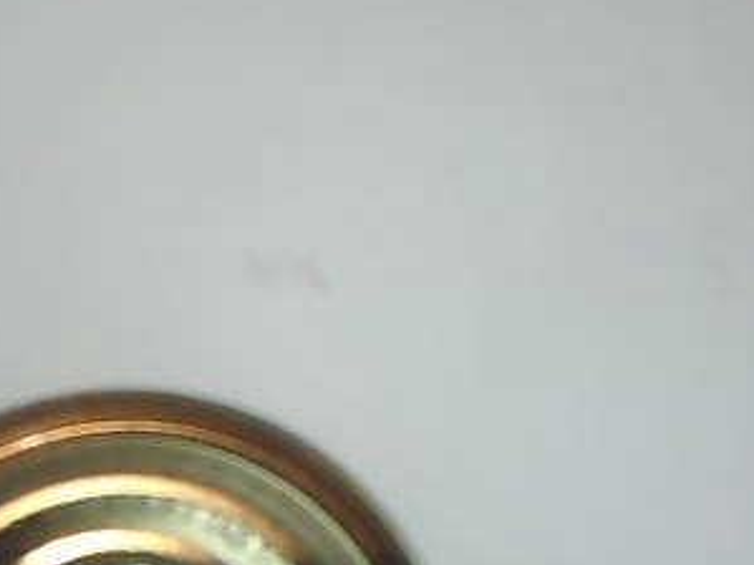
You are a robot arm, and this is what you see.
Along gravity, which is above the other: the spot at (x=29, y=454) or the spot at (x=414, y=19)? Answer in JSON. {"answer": "spot at (x=29, y=454)"}
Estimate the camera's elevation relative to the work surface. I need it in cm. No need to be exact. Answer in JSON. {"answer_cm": 16}
